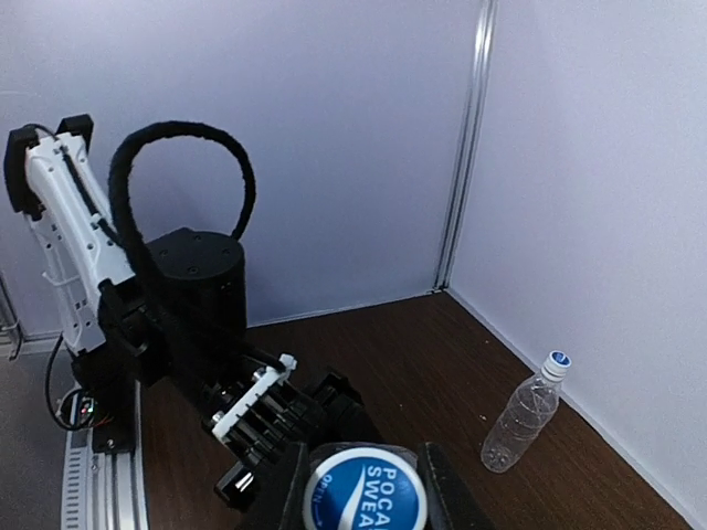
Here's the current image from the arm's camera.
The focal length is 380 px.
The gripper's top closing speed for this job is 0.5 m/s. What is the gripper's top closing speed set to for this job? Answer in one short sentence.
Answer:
The gripper's top closing speed is 0.5 m/s.
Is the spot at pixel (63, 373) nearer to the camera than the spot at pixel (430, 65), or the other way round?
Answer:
spot at pixel (63, 373)
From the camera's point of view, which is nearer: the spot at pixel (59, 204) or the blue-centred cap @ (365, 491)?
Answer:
blue-centred cap @ (365, 491)
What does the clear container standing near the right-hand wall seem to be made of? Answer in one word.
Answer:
Plastic
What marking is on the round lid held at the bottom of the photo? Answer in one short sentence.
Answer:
It has white lettering and a white pointed shape on a blue background.
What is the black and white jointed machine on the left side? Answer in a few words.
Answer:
A robot arm
